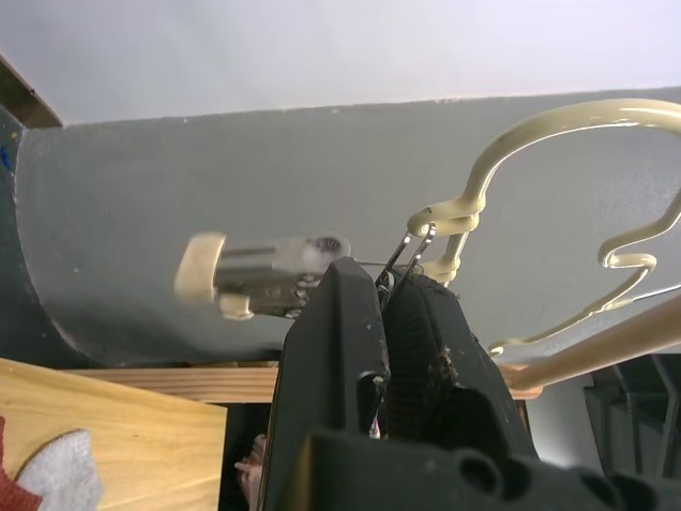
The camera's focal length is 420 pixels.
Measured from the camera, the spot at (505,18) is 59.8 cm away.
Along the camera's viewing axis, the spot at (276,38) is 63.9 cm out.
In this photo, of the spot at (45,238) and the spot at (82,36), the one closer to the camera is the spot at (82,36).
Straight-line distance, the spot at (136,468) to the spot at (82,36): 63.9 cm.
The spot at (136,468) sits 32.9 cm from the camera.
